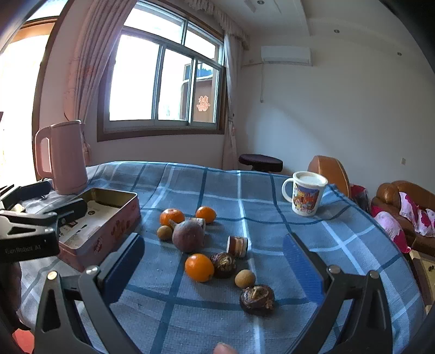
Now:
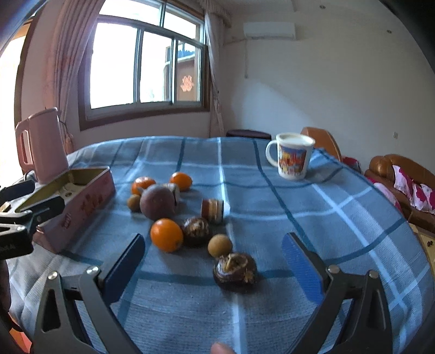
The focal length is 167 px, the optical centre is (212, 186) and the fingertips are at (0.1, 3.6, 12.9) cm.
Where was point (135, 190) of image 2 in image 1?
[165, 221]
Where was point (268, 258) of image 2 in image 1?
[282, 289]
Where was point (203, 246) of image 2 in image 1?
[230, 278]
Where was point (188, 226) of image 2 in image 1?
[217, 260]
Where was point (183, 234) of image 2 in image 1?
[214, 268]
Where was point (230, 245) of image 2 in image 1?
[254, 279]
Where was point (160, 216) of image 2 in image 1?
[192, 250]
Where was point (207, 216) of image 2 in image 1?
[233, 252]
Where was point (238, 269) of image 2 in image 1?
[261, 298]
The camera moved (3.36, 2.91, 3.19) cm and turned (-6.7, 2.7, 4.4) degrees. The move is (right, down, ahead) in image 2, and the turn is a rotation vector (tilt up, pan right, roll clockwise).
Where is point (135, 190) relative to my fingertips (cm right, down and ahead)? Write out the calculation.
Same point in image 1: (165, 221)
Lens distortion: too large to triangulate
Depth ≈ 26.2 cm
Right of the camera ≈ -13.0 cm
Down from the camera ≈ 0.7 cm
From the fingertips = (right, down, depth) - fingertips = (-13.0, 0.7, 26.2) - (0.1, 3.6, 12.9) = (-13.1, -2.9, 13.3) cm
Between the fingers? no
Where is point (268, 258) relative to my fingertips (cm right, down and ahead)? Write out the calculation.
Same point in image 1: (282, 289)
Lens distortion: too large to triangulate
Depth ≈ 17.2 cm
Right of the camera ≈ 6.4 cm
Down from the camera ≈ 8.3 cm
From the fingertips = (right, down, depth) - fingertips = (6.4, 8.3, 17.2) - (0.1, 3.6, 12.9) = (6.3, 4.7, 4.3) cm
Between the fingers? no
